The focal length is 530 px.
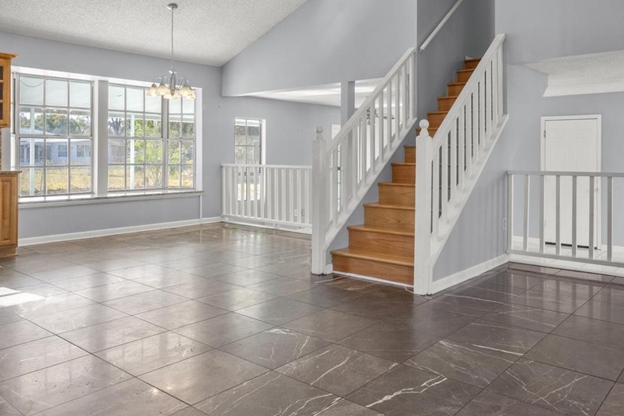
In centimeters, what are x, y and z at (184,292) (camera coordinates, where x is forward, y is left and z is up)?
(443, 100, -66)

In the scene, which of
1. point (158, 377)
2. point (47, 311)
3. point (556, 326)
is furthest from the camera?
point (47, 311)

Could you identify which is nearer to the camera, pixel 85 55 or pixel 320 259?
pixel 320 259

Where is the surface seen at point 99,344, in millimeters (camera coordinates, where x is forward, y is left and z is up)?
(3285, 1210, -776)

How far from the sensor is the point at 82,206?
729cm

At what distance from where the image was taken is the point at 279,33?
24.4ft

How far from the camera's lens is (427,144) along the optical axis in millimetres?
4011

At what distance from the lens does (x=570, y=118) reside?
7.67m

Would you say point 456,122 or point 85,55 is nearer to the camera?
point 456,122

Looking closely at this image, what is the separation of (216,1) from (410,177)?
10.8 ft

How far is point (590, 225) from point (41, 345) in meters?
4.34

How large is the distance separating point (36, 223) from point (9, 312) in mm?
3225

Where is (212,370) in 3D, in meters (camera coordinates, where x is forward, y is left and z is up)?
(2.81, 0.49, -0.81)

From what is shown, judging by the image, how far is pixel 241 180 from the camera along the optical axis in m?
8.50

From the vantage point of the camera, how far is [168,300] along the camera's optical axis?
13.7 feet

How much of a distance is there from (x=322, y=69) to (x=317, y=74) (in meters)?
0.10

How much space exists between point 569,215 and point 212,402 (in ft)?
21.3

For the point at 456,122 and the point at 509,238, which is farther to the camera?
the point at 509,238

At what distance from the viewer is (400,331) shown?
3.32 meters

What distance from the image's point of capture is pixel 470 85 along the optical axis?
4.50 m

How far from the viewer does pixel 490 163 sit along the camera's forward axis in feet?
15.8

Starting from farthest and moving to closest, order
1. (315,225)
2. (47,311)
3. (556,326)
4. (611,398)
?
(315,225) > (47,311) > (556,326) > (611,398)

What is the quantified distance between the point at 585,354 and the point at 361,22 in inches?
185
